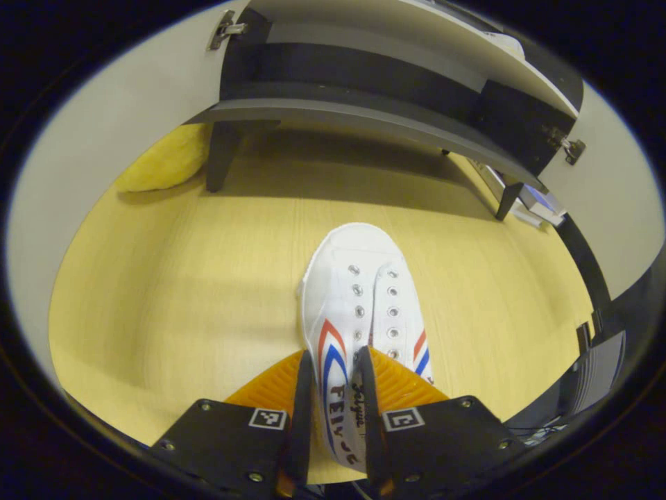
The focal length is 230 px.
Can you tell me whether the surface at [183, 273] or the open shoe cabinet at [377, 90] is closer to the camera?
The surface at [183, 273]
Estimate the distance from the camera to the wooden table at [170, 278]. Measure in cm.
~16.9 cm
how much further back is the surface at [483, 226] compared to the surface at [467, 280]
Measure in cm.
~7.9 cm
